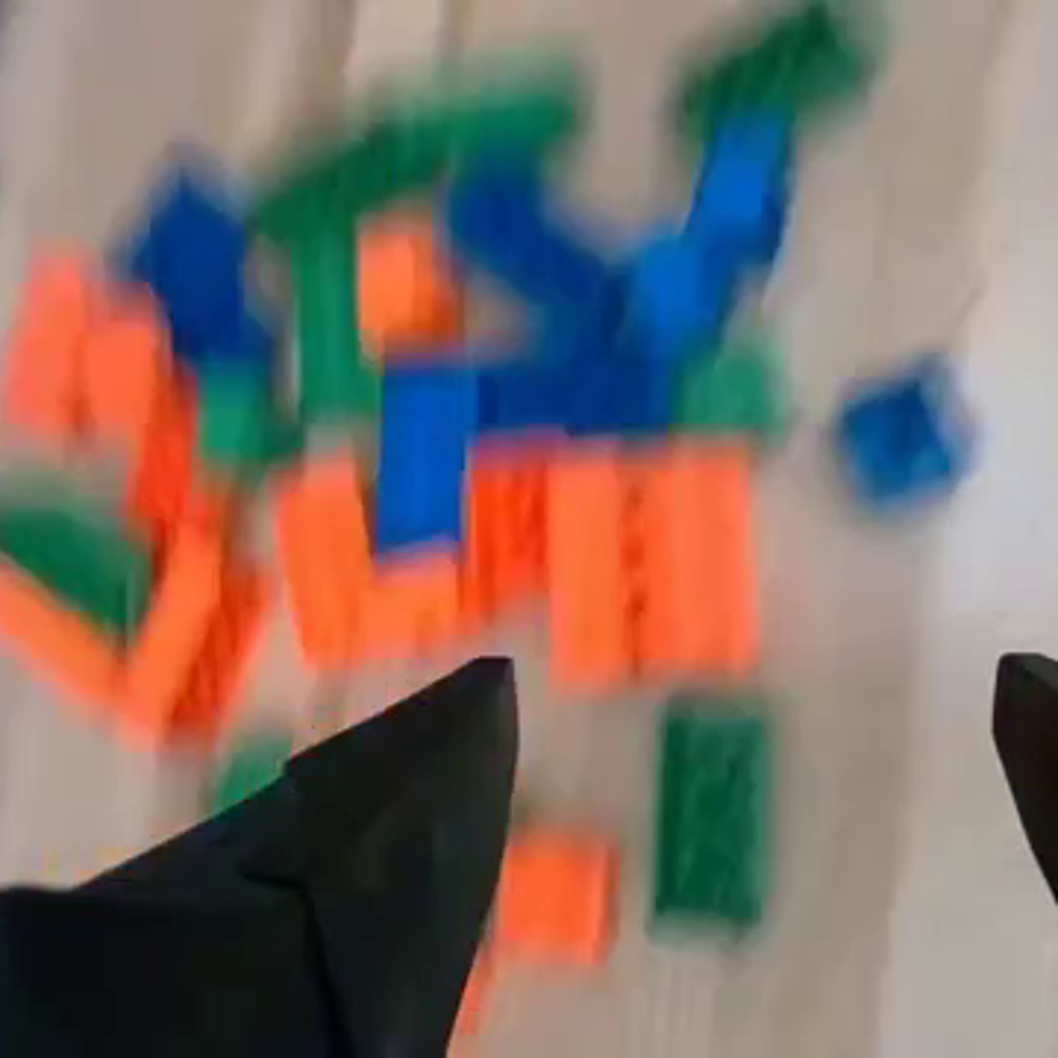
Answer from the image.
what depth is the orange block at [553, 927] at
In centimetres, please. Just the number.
27.2
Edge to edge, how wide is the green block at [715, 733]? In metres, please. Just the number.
0.031
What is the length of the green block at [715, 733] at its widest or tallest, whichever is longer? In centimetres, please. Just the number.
6.2
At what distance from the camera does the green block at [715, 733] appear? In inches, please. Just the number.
10.5
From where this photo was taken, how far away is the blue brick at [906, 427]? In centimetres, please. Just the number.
26.9
